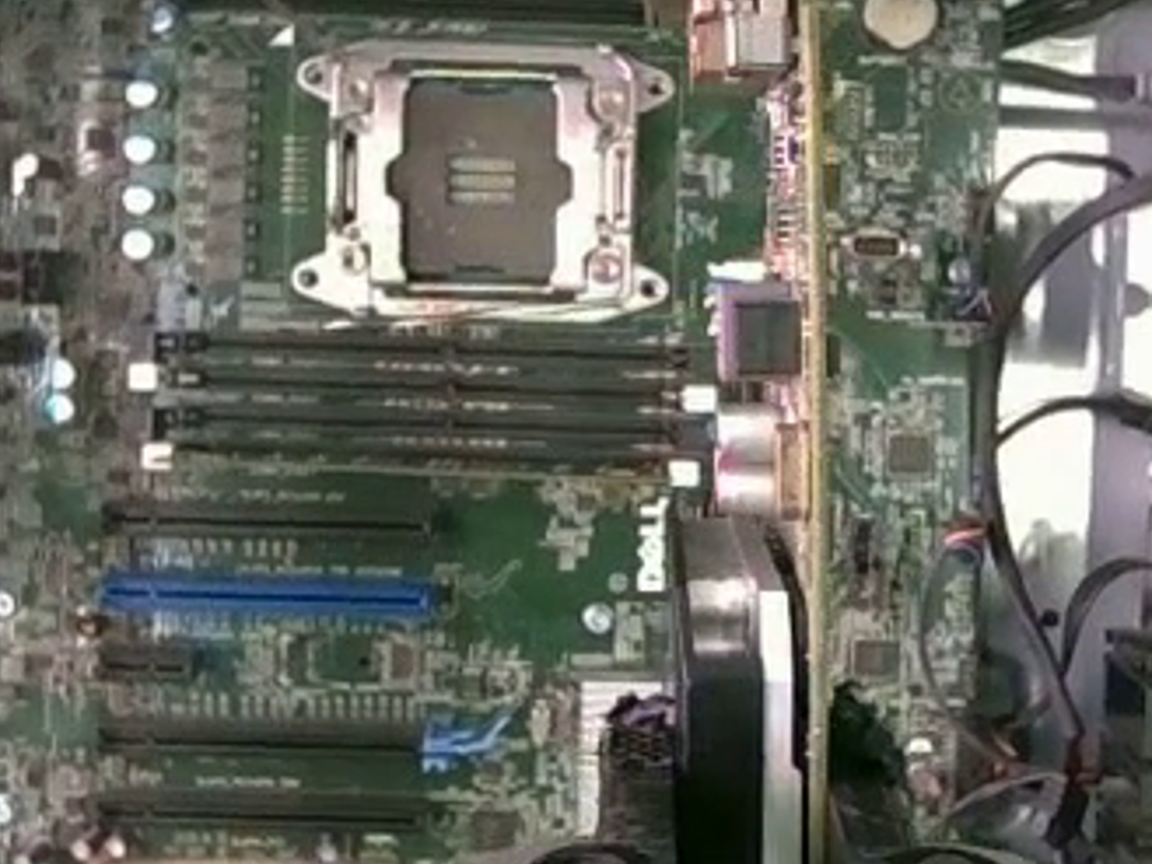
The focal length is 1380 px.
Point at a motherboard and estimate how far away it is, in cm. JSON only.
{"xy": [386, 285], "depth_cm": 37.7}
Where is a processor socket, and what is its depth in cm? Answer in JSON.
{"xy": [481, 159], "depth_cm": 37.9}
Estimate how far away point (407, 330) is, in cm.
38.0
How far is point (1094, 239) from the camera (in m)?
0.395
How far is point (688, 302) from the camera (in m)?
0.384
